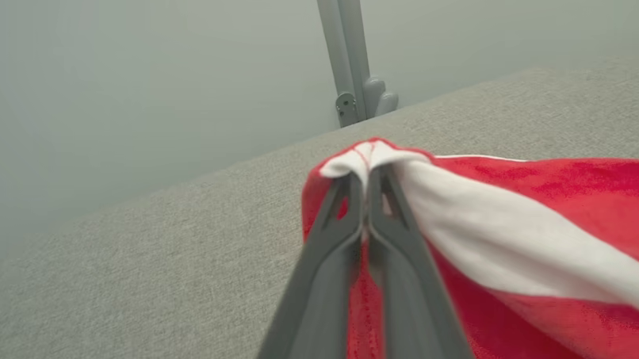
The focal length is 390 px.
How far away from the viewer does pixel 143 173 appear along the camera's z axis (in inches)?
25.49

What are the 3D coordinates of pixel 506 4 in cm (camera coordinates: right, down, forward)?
(33.3, -31.1, 63.1)

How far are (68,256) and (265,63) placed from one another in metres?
0.39

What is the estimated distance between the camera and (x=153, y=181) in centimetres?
65.9

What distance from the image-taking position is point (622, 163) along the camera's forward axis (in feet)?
0.76

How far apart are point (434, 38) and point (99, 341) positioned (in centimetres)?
62.3

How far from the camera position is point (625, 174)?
227 mm

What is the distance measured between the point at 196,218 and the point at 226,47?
34.2cm

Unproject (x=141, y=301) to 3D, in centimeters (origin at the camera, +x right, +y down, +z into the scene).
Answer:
(-10.8, 7.4, 25.0)

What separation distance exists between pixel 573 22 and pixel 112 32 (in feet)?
2.61

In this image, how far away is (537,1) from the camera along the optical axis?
64.0cm

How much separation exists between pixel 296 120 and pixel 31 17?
379 mm

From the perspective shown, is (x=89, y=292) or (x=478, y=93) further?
(x=478, y=93)

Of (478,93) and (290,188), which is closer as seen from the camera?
(290,188)

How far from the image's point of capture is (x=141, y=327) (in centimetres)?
23.6

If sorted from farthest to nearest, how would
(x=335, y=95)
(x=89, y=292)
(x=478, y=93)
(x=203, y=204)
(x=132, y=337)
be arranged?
(x=335, y=95), (x=478, y=93), (x=203, y=204), (x=89, y=292), (x=132, y=337)

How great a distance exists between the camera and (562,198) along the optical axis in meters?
0.22

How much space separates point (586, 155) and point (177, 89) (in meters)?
0.53

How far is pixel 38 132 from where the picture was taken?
56.9 centimetres

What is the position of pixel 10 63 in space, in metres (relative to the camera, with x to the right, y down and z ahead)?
(-0.396, -0.149, 0.508)

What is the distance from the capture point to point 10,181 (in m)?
0.60

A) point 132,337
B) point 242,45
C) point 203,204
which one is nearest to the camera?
point 132,337

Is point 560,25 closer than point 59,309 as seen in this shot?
No
